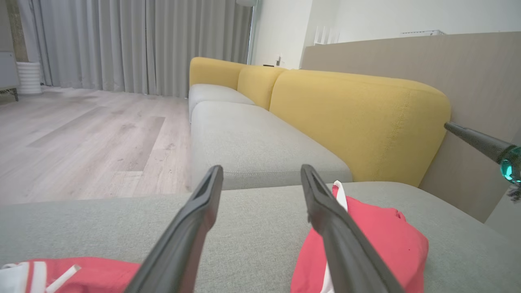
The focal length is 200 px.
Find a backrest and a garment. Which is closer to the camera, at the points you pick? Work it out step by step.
Backrest: at (375, 117), depth ≈ 72.7 cm
Garment: at (400, 243), depth ≈ 28.5 cm
Depths: 28.5 < 72.7
Answer: garment
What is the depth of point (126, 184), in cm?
97.5
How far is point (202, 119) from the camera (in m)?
1.036
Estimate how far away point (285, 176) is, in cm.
64.5
